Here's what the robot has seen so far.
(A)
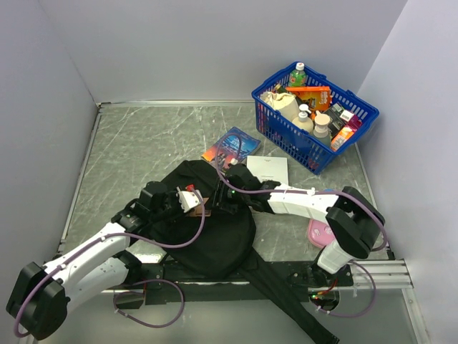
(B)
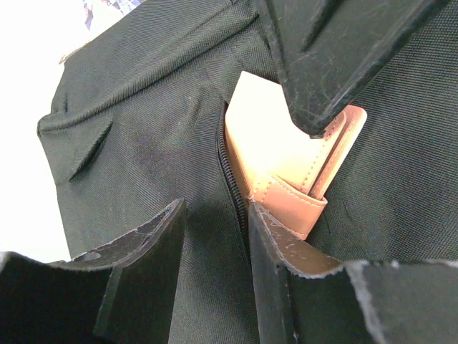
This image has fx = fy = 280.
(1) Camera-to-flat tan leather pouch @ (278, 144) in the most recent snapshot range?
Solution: About 14.3 cm.
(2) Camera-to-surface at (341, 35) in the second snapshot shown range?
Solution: About 8.3 cm.
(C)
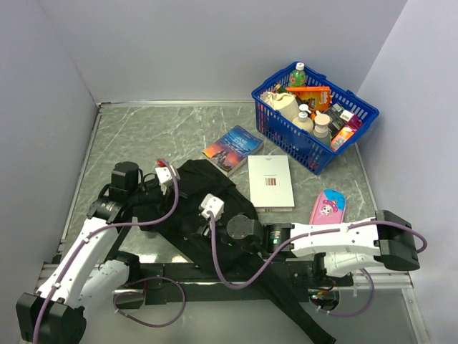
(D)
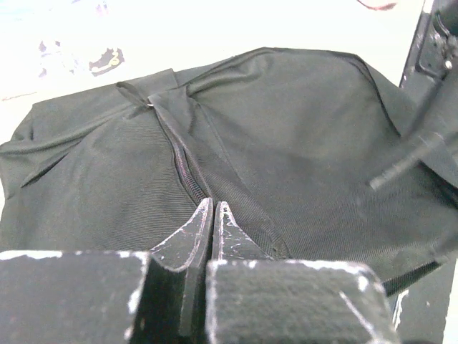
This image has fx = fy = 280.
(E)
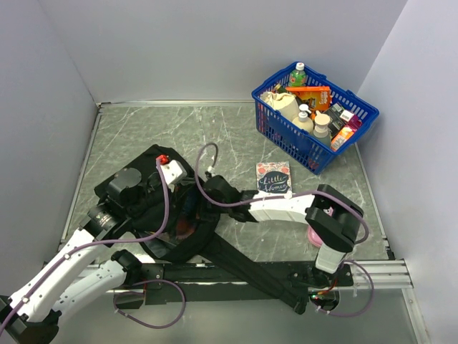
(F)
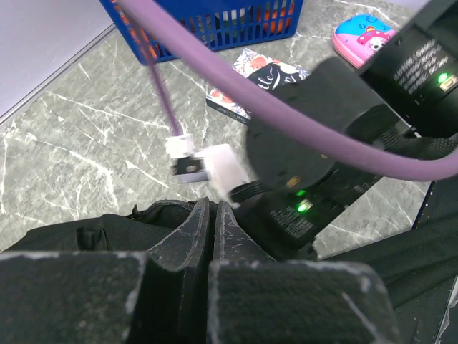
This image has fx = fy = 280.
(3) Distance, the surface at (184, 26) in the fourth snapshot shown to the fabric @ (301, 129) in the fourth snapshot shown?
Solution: About 22.1 cm.
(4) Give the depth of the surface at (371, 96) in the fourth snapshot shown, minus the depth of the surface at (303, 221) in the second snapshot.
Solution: 18.3 cm.
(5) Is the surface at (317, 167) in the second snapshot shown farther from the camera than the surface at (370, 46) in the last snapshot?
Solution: No.
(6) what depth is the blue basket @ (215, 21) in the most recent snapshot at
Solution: About 51.1 cm.
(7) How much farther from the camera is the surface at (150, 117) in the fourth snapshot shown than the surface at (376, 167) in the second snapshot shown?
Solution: 13.6 cm.
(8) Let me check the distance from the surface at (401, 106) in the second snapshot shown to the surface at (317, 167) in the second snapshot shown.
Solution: About 5.6 cm.
